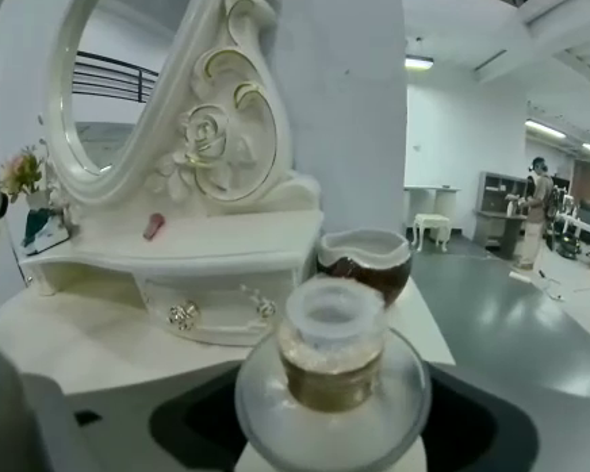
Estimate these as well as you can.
Compared with the surface at column 199, row 241, the surface at column 374, row 192 is farther from the lens by 7.4 centimetres.
Compared with the surface at column 156, row 334, the surface at column 422, row 258 is farther from the lens by 186.3 centimetres.
Compared with the surface at column 359, row 133, the surface at column 416, row 91 is farther from the lens by 196.8 centimetres.
The vector from the surface at column 422, row 258 to the surface at column 199, row 241 has a length of 244.2 centimetres.
The estimated depth of the surface at column 485, row 141 from the camera is 214.8 centimetres.
